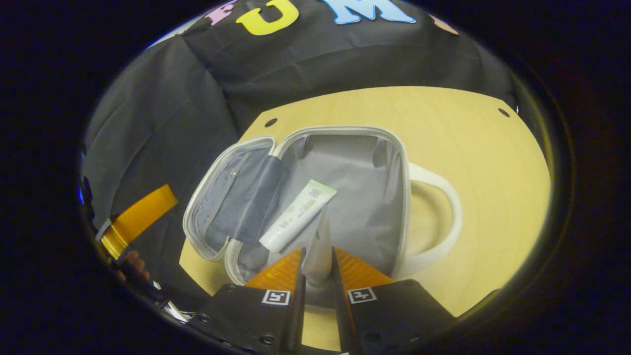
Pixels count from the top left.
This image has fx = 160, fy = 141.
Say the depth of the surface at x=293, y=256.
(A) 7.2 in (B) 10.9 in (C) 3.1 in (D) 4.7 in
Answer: (D)
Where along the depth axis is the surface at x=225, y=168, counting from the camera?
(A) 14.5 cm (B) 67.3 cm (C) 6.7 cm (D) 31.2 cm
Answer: (D)
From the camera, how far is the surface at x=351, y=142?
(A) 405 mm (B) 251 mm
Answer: (B)
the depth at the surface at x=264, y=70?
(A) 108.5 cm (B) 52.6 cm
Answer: (B)
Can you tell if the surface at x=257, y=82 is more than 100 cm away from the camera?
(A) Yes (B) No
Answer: (B)
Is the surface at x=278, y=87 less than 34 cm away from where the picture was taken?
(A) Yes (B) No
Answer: (B)
